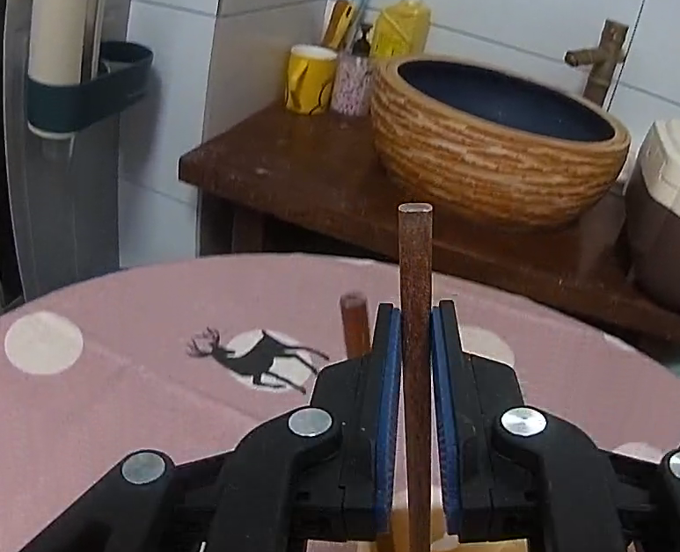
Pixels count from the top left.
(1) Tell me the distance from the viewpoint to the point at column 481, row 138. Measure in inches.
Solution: 23 in
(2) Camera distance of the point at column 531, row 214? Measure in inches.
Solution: 25 in
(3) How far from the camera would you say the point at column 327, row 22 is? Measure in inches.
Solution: 39 in
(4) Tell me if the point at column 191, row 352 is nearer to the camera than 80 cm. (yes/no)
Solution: yes
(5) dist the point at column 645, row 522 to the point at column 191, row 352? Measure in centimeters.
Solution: 40 cm
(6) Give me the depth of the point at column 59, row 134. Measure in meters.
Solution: 0.57 m
